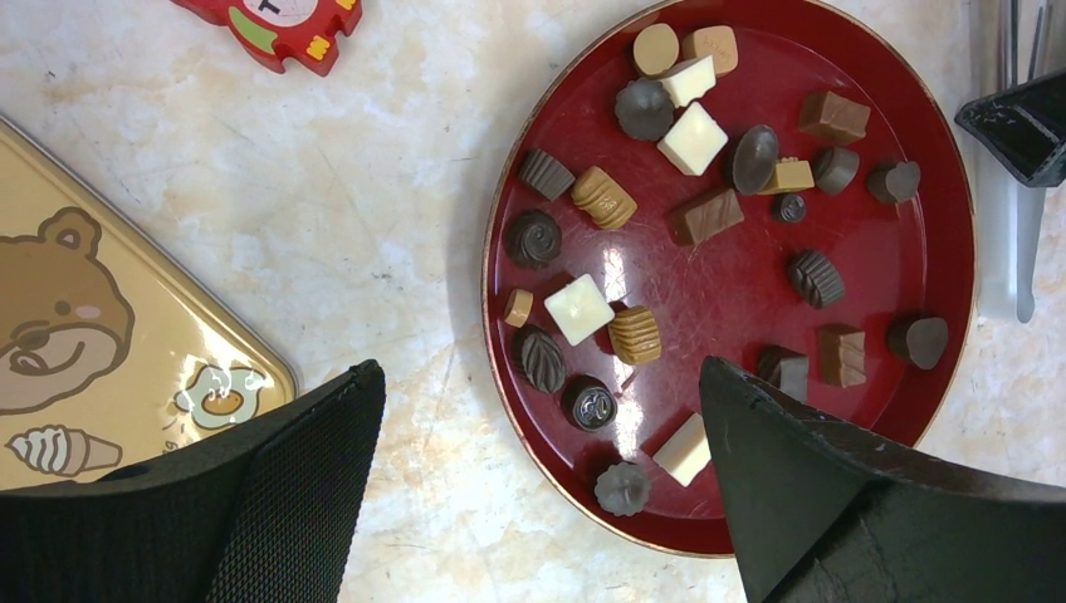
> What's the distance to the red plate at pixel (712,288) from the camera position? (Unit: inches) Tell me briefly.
From where the picture was taken, the red plate at pixel (712,288) is about 12.1in away.
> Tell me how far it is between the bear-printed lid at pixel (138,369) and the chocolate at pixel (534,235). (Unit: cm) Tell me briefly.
From the bear-printed lid at pixel (138,369) to the chocolate at pixel (534,235) it is 18.1cm.
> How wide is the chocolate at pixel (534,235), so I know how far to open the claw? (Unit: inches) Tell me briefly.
The real-world width of the chocolate at pixel (534,235) is close to 1.0in.
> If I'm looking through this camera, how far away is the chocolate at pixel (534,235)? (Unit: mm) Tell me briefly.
The depth of the chocolate at pixel (534,235) is 260mm.
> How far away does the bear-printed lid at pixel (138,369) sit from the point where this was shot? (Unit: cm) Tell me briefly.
The bear-printed lid at pixel (138,369) is at a depth of 22.8cm.
